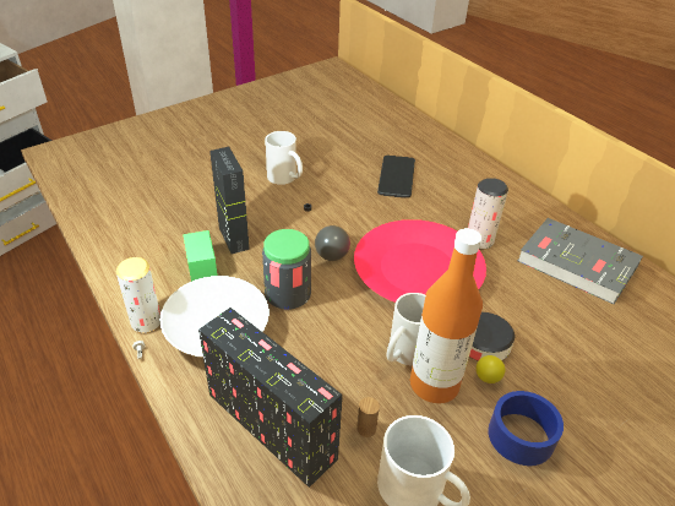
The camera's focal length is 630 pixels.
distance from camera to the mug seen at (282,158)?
Roughly 132.9 centimeters from the viewpoint.
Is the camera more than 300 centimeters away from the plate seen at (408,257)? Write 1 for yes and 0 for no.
0
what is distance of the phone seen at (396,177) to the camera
I'd say 139.2 centimeters.
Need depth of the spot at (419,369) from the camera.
Roughly 94.4 centimeters.
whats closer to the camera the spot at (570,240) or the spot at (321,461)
The spot at (321,461) is the nearer one.
